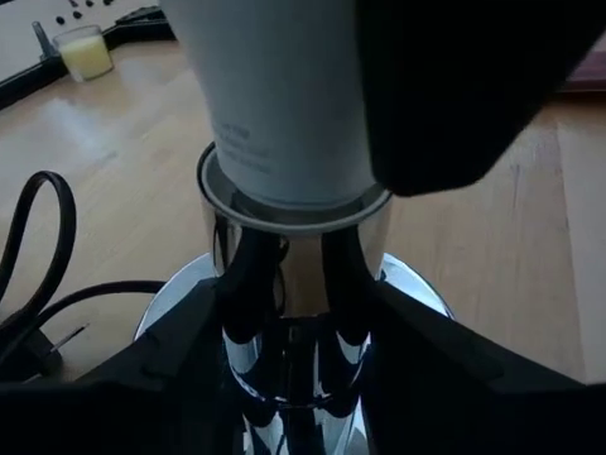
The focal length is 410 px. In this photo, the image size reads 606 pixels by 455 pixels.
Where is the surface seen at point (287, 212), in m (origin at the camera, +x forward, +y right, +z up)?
(0.074, -0.003, 0.003)

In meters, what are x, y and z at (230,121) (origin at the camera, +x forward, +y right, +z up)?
(0.063, -0.011, 0.016)

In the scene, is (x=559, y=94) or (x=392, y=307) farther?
(x=559, y=94)

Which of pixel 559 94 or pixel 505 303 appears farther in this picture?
pixel 559 94

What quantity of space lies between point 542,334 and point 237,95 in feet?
0.435

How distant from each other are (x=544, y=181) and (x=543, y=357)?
0.314 ft

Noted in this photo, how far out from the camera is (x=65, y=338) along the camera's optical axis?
159 millimetres

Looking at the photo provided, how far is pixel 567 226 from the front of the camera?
17.6 centimetres

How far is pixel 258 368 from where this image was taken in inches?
3.64

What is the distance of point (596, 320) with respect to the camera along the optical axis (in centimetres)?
14.3

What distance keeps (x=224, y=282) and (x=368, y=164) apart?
3.9 centimetres

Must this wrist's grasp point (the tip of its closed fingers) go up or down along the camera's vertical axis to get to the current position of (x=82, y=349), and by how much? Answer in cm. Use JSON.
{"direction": "down", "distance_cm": 2.9}

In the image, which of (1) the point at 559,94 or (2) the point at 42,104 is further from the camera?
(2) the point at 42,104

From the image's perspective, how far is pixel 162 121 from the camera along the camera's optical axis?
311 mm

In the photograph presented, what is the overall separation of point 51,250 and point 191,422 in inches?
7.23

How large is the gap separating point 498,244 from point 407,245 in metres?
0.035

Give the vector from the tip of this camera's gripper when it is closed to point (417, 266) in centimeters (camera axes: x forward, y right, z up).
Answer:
(5.9, 4.6, 0.5)

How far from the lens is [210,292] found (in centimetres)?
9.4

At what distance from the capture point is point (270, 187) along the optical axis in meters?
0.071

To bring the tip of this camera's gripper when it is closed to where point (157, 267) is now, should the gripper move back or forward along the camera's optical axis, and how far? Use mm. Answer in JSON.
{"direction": "forward", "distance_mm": 75}

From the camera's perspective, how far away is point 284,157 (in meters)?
0.065

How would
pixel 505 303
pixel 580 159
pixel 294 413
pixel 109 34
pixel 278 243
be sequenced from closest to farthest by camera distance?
pixel 278 243, pixel 294 413, pixel 505 303, pixel 580 159, pixel 109 34

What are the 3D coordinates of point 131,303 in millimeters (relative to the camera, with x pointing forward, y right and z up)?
(170, -74, -33)

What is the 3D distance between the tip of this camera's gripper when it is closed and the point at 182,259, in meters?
0.095

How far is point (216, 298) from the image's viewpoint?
91 mm

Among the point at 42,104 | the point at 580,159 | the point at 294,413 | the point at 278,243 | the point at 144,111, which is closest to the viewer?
the point at 278,243

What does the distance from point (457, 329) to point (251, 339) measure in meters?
0.042
